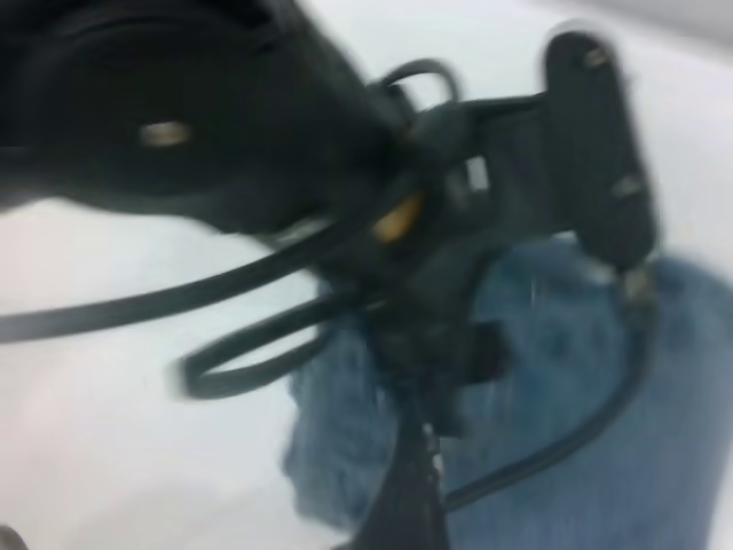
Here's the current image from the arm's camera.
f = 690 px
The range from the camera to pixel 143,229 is 64 centimetres.
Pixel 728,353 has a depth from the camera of 38 centimetres.
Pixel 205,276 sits 59 centimetres from the camera.
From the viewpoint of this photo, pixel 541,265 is 45 centimetres away.
